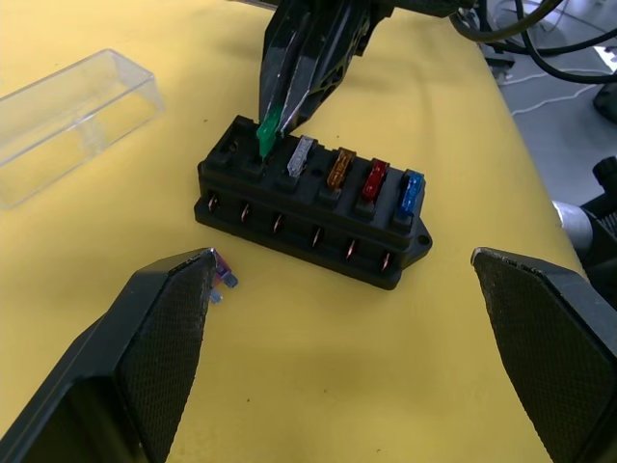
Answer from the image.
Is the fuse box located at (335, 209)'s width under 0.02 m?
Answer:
No
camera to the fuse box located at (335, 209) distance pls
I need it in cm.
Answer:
15.6 cm
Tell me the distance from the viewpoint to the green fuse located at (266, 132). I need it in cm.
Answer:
15.6 cm
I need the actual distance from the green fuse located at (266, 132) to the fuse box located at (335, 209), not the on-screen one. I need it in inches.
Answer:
1.7 in
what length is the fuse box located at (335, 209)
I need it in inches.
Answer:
4.4 in
